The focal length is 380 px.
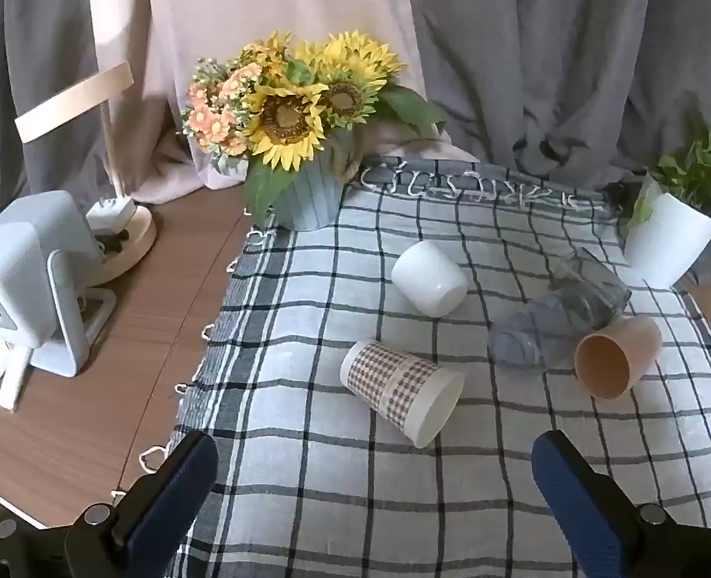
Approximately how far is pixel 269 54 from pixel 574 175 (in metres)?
0.507

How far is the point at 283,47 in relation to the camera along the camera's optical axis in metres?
0.383

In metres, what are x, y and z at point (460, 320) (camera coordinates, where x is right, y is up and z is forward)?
(0.118, -0.034, 0.420)

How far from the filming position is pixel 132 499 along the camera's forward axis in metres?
0.067

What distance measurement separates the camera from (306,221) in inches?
21.05

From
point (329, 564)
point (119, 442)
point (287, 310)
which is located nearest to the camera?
point (329, 564)

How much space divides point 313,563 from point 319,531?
29 millimetres

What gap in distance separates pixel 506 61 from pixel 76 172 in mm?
829

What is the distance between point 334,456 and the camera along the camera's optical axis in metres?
0.310

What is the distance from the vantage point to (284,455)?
31.0cm

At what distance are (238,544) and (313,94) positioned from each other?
403 millimetres

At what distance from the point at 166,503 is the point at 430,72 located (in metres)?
0.652

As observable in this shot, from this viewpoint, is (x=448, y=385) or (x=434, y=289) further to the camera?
(x=434, y=289)

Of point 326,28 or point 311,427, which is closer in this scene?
point 311,427

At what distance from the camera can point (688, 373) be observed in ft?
1.142

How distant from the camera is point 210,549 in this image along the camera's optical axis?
0.244m

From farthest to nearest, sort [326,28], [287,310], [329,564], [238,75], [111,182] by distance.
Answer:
[111,182]
[326,28]
[287,310]
[238,75]
[329,564]

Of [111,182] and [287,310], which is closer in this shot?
[287,310]

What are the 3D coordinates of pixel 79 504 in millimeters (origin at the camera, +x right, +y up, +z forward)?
(-280, -202, 261)

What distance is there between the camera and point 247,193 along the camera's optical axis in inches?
17.46

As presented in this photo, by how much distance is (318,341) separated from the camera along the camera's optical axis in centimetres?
39.9

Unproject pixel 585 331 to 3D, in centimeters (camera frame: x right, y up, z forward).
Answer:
(24.0, -4.0, 34.8)
